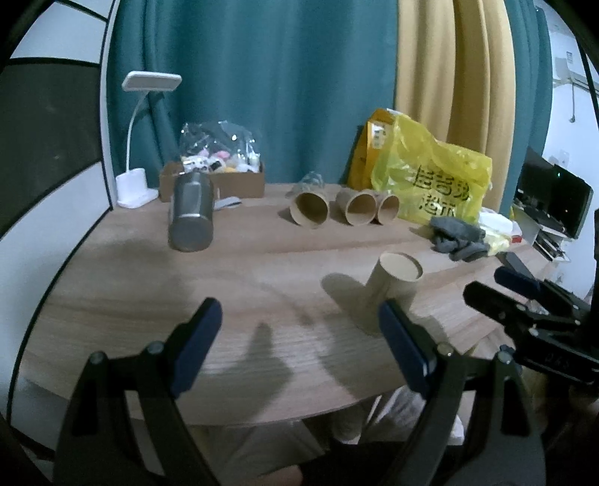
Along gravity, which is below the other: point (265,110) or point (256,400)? point (256,400)
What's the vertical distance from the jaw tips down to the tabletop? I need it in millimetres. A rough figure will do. 112 millimetres
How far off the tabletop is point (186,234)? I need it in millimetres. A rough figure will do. 35 millimetres
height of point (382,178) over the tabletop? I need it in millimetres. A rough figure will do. 77 millimetres
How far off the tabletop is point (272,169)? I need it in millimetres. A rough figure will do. 34 millimetres
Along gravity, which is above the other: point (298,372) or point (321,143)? point (321,143)
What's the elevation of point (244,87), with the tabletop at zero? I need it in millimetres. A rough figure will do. 272 millimetres
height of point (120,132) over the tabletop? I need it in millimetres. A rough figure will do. 185 millimetres
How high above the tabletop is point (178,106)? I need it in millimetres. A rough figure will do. 229 millimetres
